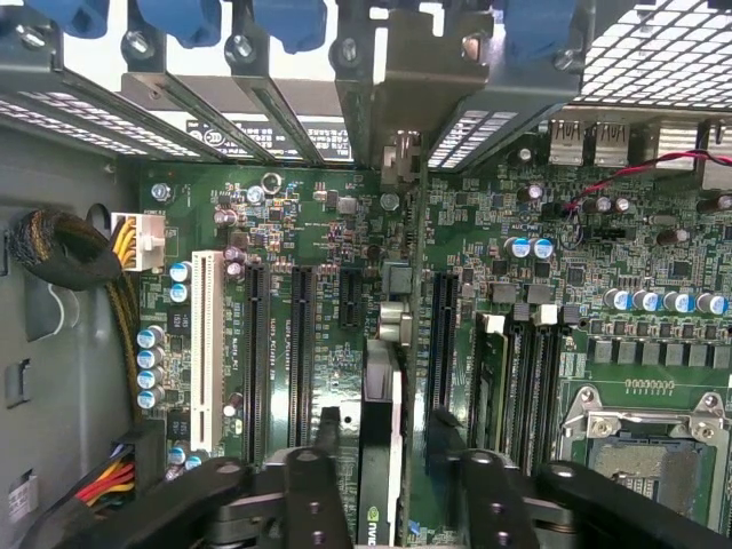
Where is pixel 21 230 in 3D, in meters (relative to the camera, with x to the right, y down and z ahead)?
(-0.105, -0.015, 0.136)

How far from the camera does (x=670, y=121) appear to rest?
16.2cm

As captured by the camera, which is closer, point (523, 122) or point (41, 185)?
point (523, 122)

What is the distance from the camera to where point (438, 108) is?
10.1cm

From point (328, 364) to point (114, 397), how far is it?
9.4 cm

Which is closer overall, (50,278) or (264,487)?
(264,487)

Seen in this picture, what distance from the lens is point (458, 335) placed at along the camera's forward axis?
200 millimetres

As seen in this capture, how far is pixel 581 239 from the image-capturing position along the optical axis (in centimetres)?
19.4

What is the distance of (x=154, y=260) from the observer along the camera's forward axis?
189mm

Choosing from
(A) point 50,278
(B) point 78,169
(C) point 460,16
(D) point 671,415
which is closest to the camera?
(C) point 460,16

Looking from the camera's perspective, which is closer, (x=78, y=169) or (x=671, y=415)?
(x=78, y=169)

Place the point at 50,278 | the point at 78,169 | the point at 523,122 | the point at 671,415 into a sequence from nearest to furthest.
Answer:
the point at 523,122 → the point at 50,278 → the point at 78,169 → the point at 671,415

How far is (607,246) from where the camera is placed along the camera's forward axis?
195 mm

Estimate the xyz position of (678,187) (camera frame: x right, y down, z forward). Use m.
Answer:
(0.126, -0.037, 0.179)

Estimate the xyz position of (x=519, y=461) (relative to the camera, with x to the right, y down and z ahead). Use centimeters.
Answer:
(7.0, 8.2, 20.3)

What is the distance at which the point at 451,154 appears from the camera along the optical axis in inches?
6.08

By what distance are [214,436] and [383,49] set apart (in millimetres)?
170

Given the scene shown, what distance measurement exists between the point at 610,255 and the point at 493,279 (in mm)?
52

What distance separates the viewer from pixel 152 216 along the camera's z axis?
0.185 metres

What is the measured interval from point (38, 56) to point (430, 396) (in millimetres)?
175

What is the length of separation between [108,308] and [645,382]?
237mm

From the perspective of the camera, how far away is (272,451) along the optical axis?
0.204m

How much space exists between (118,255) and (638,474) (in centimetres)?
23.9
